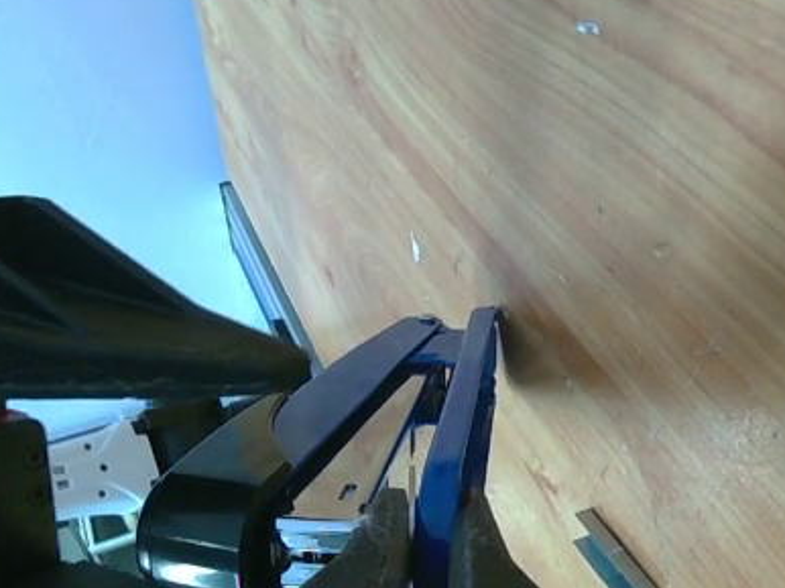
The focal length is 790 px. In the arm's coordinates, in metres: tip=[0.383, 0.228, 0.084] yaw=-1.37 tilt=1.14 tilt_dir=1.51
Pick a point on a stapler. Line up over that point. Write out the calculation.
Stapler: pixel (466, 440)
Where the gripper would land: (437, 507)
Offset right in the picture ≈ -0.008 m, ignoring height (the point only appears right of the landing spot because of the viewpoint)
Offset up in the picture ≈ 0.008 m
Picture right, in the arm's axes = (cos(yaw), sin(yaw)) = (cos(-1.37), sin(-1.37)) = (0.199, -0.980)
Picture up, in the arm's axes = (-sin(yaw), cos(yaw)) = (0.980, 0.199)
Move = offset right · picture right + offset up · picture up = -0.008 · (0.199, -0.980) + 0.008 · (0.980, 0.199) = (0.006, 0.009) m
New position = tip + move = (0.383, 0.228) + (0.006, 0.009) = (0.389, 0.237) m
Distance to move = √(0.006² + 0.009²) = 0.011 m
Lined up before the move (within 0.02 m)? 0.011 < 0.02, so yes
